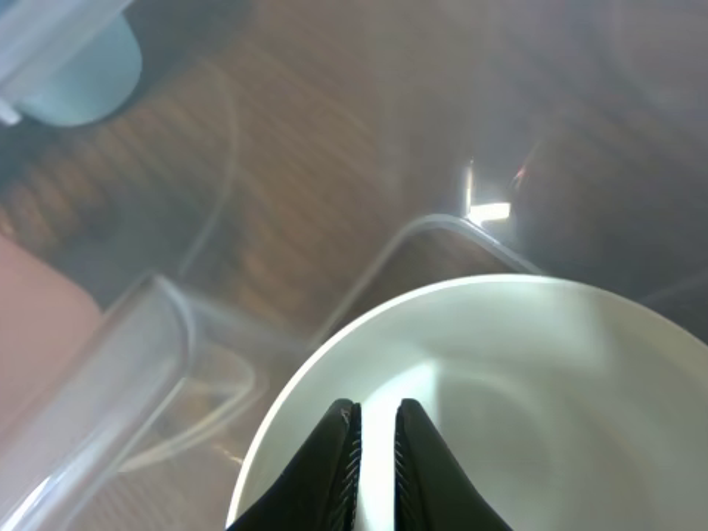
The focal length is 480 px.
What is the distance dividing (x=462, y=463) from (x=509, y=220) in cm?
8.9

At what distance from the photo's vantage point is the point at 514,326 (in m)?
0.130

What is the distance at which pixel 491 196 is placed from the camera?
18.3 cm

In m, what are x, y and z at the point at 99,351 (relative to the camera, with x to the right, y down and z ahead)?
(-0.095, 0.032, 0.182)

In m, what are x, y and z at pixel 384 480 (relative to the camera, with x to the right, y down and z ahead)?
(0.010, 0.066, 0.148)

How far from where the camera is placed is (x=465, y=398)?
0.486 feet

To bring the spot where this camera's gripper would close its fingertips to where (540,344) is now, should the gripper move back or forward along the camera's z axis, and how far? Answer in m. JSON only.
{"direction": "forward", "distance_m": 0.037}

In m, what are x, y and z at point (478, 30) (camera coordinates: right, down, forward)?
(0.055, -0.104, 0.208)

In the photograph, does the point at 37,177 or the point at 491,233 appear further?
the point at 37,177

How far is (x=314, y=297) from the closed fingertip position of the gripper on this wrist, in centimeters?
8.8

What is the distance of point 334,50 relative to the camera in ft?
0.701

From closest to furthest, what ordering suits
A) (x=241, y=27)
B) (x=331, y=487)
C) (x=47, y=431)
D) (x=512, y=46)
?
(x=331, y=487) < (x=47, y=431) < (x=512, y=46) < (x=241, y=27)

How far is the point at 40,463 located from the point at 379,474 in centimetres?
12.0

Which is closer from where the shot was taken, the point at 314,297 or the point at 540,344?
the point at 540,344

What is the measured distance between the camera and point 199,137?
8.15 inches

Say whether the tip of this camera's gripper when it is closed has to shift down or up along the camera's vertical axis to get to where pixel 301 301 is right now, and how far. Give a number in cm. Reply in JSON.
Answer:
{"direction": "up", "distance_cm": 2.1}

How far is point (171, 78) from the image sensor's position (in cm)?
21.9

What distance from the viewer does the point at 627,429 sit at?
13.0 centimetres

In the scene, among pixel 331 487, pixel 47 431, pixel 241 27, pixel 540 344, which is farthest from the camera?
pixel 241 27

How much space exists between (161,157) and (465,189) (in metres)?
0.128

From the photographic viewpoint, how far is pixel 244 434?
166 millimetres

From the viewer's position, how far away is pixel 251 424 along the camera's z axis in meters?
0.167

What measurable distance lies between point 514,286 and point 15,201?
0.207 meters

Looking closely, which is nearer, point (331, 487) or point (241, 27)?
point (331, 487)

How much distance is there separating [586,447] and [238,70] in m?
0.202

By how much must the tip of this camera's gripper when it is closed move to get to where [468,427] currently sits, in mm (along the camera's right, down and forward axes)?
(32, 16, 53)

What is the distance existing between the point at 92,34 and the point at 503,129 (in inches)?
6.77
